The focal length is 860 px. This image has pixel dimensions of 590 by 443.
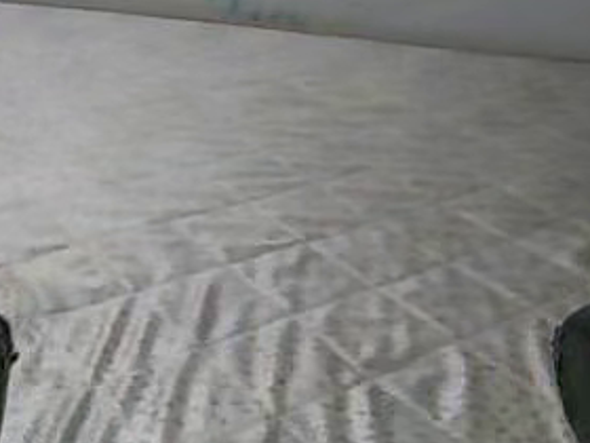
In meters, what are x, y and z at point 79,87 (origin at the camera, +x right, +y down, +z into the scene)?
(-0.275, -0.169, 1.085)

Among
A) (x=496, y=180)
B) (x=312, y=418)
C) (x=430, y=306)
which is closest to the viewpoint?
(x=312, y=418)

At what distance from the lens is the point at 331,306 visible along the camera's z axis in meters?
0.723

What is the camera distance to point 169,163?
0.925 meters

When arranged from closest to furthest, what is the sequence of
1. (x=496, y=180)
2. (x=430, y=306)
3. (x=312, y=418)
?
(x=312, y=418), (x=430, y=306), (x=496, y=180)

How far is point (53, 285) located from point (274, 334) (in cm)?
19.3

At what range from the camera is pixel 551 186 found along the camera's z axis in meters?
0.961

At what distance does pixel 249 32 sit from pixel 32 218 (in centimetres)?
62.8

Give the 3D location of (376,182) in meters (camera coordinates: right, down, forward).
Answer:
(0.085, -0.040, 0.929)

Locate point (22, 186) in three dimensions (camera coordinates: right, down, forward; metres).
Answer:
(-0.275, -0.035, 0.850)

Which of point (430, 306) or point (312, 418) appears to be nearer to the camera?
point (312, 418)

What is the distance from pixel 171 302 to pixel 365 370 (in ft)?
0.558

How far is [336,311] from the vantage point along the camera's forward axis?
28.26 inches

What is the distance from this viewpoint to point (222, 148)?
38.08 inches

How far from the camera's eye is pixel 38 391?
59.4cm

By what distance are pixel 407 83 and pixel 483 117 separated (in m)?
0.131

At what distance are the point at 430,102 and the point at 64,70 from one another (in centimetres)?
48.3

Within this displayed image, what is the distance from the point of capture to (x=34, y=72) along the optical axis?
1116 mm

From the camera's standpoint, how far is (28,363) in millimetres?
620

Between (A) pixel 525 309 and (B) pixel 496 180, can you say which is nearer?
(A) pixel 525 309

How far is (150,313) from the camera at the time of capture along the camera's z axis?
2.257 ft

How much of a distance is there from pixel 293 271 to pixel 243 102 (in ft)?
1.252
